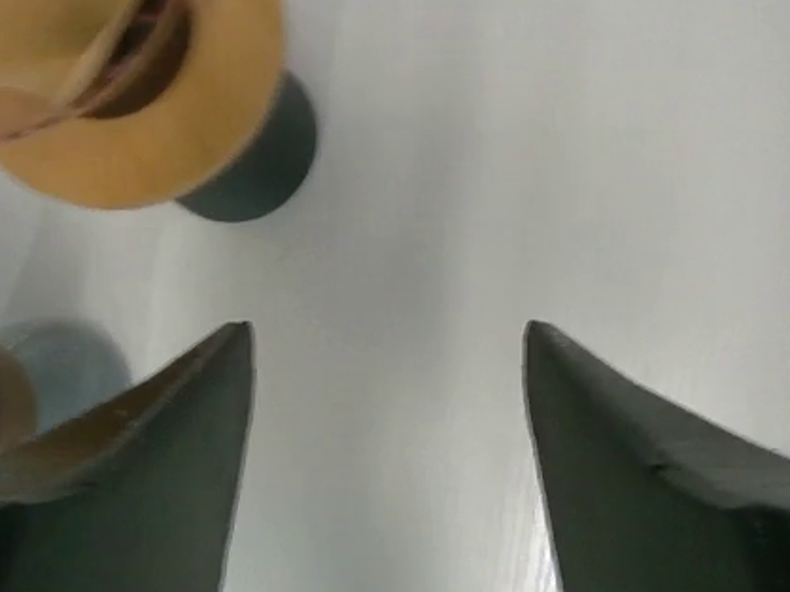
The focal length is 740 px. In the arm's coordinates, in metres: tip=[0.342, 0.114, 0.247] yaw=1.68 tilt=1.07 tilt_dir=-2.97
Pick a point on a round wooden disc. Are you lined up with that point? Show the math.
Round wooden disc: at (142, 157)
Spot straight below the gripper: (446, 367)
Gap right in the picture ≈ -0.094 m
Gap up in the picture ≈ 0.068 m
Picture right, in the arm's axes = (cos(yaw), sin(yaw)) = (cos(1.68), sin(1.68)) = (-0.109, 0.994)
Picture up, in the arm's axes = (-sin(yaw), cos(yaw)) = (-0.994, -0.109)
Move = gap right × picture right + gap up × picture up = -0.094 × (-0.109, 0.994) + 0.068 × (-0.994, -0.109) = (-0.057, -0.101) m
Target = tip + move = (0.342, 0.114) + (-0.057, -0.101) = (0.285, 0.013) m
Length of the move = √((-0.057)² + (-0.101)²) = 0.116 m
Lined up (within 0.02 m)? 0.116 ≥ 0.02, so no
